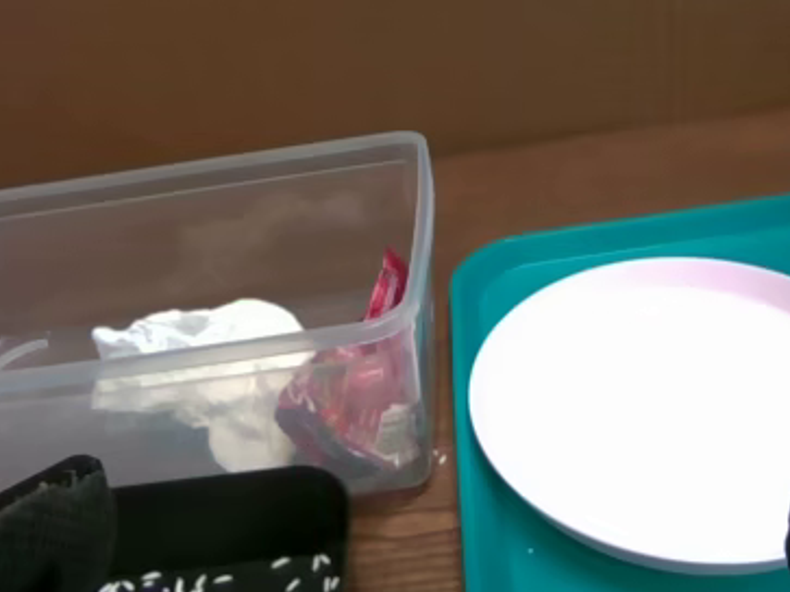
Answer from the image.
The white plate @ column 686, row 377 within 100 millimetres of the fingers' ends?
No.

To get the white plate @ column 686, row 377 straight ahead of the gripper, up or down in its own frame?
In the gripper's own frame, pointing straight at the white plate @ column 686, row 377 requires the gripper to move down.

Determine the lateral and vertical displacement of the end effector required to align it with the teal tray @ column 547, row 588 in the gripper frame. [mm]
Move the gripper 34 millimetres to the right and 153 millimetres down.

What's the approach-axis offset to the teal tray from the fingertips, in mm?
Approximately 105 millimetres.

